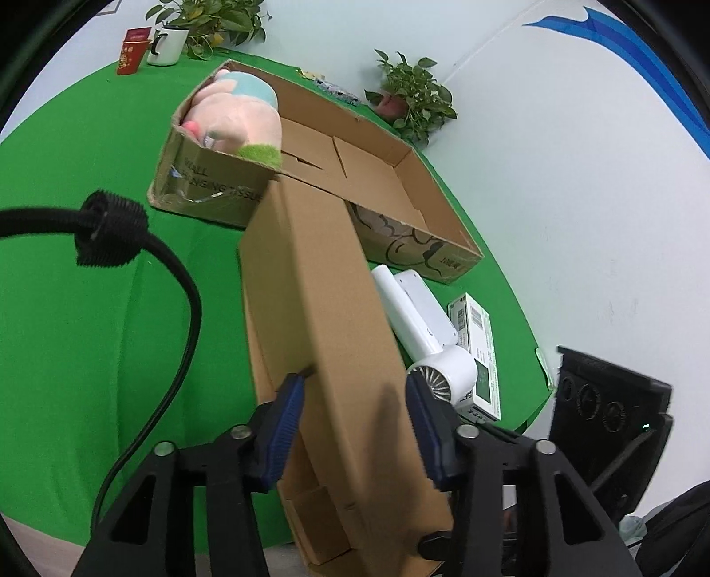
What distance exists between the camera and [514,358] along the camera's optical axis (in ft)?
1.442

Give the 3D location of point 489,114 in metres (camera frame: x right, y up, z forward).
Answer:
(0.498, 0.713, 0.731)

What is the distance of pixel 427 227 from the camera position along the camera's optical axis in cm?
46.7

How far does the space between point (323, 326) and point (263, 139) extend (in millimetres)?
166

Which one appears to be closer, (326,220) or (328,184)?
(326,220)

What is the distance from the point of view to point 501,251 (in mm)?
732

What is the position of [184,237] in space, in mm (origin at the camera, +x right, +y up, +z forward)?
(-139, 57, 187)

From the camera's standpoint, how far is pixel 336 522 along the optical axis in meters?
0.105

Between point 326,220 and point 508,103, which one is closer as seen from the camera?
point 326,220

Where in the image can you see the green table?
(89, 289)

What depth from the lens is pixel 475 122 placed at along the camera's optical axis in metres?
0.783

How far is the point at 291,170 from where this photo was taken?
1.005 feet

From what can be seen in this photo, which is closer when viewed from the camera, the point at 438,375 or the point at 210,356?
the point at 210,356

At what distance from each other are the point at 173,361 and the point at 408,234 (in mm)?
241

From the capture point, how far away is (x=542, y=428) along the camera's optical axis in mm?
556

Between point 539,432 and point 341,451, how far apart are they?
74.2 cm

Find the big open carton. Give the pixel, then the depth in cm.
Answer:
[399,177], 52.3 cm

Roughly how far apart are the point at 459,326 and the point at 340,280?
0.798 ft

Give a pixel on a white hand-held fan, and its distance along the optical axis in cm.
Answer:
[452, 369], 23.4 cm

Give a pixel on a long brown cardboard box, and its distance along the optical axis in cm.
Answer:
(320, 310), 13.0 cm

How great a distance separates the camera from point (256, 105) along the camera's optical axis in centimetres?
16.8

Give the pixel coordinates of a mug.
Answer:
(166, 42)
